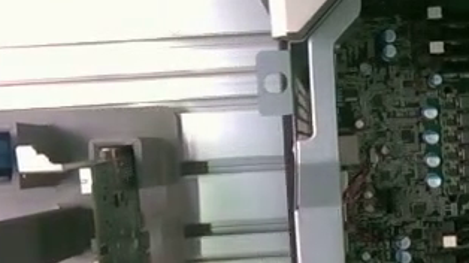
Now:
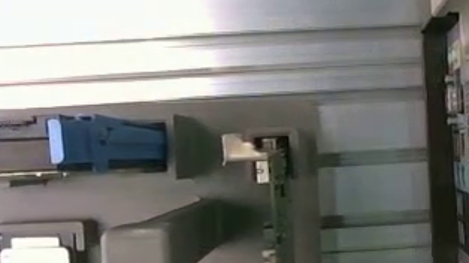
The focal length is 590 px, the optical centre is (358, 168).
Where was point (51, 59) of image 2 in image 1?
out of view
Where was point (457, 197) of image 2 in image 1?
hidden
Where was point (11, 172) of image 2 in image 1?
out of view
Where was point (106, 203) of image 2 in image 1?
out of view
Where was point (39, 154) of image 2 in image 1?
out of view
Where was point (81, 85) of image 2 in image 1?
out of view
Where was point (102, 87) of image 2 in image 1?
out of view
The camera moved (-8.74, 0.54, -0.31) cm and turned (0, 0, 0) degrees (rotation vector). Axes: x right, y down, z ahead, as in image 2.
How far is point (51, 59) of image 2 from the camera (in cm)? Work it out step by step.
Same point in image 1: out of view, so can't triangulate
Estimated depth ≈ 37.2 cm
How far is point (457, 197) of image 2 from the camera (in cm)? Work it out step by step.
Same point in image 1: hidden, so can't triangulate
Estimated depth ≈ 35.6 cm
